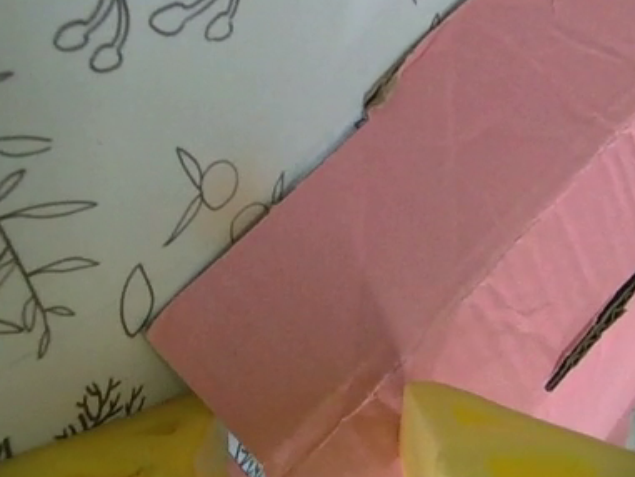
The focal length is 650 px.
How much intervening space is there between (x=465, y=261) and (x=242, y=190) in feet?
0.108

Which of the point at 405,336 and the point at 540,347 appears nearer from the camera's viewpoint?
the point at 405,336

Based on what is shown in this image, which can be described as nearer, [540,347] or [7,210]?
[7,210]

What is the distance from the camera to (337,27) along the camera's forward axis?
8.2 cm

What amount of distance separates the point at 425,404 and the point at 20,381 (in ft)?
0.158

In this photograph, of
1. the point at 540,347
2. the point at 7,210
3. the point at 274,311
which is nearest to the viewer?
the point at 7,210

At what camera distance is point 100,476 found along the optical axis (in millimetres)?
72

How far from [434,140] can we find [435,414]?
0.123 feet

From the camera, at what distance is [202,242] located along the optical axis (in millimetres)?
80

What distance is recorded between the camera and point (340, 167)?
0.090 meters

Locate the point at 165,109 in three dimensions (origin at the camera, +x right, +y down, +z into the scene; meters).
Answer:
(-0.016, -0.014, 0.068)

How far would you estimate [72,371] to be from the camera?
7.4cm

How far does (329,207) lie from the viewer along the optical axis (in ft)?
0.287

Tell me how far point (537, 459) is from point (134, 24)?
0.063 m

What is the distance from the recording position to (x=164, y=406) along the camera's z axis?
86 millimetres

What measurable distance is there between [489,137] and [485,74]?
0.010m

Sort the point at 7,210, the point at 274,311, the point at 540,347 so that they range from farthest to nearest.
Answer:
1. the point at 540,347
2. the point at 274,311
3. the point at 7,210

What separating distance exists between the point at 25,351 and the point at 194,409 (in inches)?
0.97

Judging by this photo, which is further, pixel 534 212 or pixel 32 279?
pixel 534 212

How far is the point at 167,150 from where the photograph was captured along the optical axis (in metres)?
0.070

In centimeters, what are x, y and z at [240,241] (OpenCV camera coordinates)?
(-1.0, 0.0, 8.3)

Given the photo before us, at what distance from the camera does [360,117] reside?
9.3cm

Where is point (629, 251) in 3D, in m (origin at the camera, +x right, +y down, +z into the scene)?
(0.055, 0.002, 0.116)
